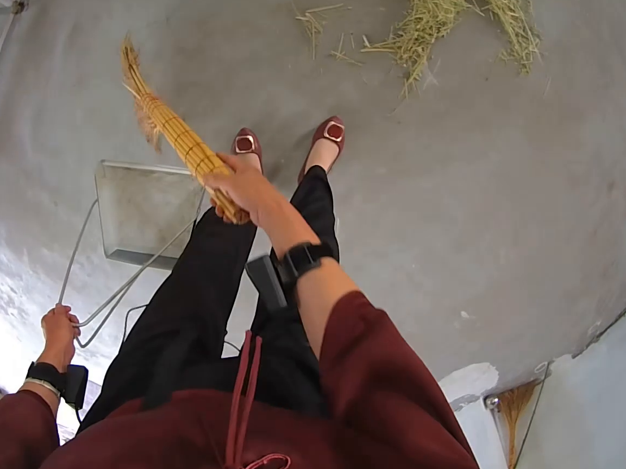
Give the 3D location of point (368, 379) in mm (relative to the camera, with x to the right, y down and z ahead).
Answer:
(56, 133, 289)

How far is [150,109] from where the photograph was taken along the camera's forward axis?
575mm

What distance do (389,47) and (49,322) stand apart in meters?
1.022

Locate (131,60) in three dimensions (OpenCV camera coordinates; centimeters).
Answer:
(-41.3, -42.5, 63.3)

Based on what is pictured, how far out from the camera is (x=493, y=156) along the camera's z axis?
3.285ft

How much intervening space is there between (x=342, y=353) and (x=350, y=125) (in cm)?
74.4

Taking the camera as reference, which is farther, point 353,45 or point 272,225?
point 353,45

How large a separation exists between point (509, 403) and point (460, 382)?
58.3 centimetres

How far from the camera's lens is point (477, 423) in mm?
1942

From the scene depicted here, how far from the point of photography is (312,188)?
0.856 meters

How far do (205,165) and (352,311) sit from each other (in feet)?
0.986

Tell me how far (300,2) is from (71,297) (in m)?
1.565

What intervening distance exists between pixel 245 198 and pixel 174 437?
31.0cm

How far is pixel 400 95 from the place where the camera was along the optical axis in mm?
893

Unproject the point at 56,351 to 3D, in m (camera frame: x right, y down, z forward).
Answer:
(-0.398, 0.195, 0.393)

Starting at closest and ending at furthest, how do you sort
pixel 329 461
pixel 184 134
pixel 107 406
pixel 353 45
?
pixel 329 461
pixel 107 406
pixel 184 134
pixel 353 45

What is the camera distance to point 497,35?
0.784 meters

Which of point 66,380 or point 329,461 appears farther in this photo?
point 66,380

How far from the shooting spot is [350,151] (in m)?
0.961

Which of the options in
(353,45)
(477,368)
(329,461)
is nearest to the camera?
(329,461)

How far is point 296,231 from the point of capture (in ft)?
1.318

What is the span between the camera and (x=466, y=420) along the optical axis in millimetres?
1949

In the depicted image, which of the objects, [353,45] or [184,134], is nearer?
[184,134]
